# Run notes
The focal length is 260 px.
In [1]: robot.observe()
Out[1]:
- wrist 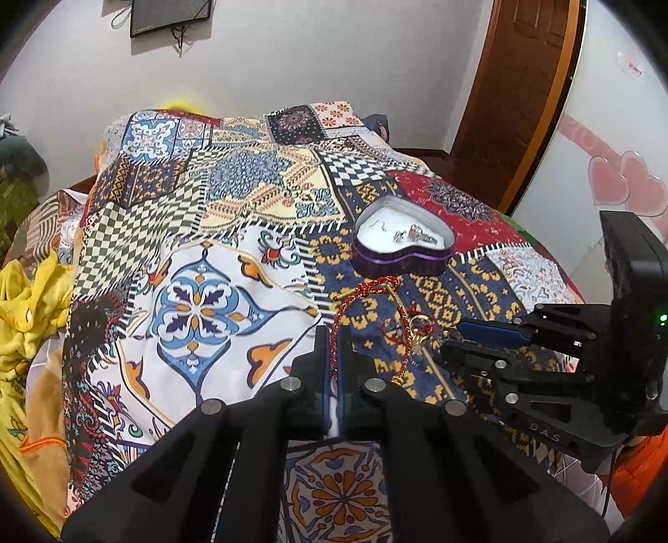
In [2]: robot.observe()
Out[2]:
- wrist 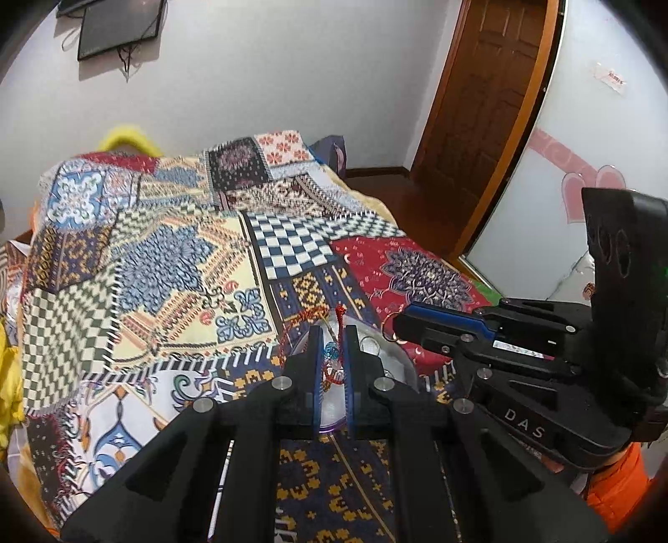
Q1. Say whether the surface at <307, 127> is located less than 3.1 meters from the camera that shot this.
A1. Yep

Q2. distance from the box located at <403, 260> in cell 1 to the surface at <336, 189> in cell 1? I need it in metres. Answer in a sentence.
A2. I get 0.159 meters.

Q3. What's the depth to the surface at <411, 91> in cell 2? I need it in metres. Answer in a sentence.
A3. It's roughly 1.532 meters from the lens.

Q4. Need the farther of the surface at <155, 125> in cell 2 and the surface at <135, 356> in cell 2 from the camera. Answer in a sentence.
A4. The surface at <155, 125> in cell 2 is the farther one.

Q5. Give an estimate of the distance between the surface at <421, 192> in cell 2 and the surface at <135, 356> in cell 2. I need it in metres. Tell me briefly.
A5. Close to 2.193 meters.

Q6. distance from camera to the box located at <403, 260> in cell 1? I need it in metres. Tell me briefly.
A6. Depth: 0.220 meters.

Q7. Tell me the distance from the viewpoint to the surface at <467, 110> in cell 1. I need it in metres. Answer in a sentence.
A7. It's roughly 1.604 meters from the lens.

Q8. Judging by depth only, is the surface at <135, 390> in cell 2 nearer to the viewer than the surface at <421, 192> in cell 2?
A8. Yep

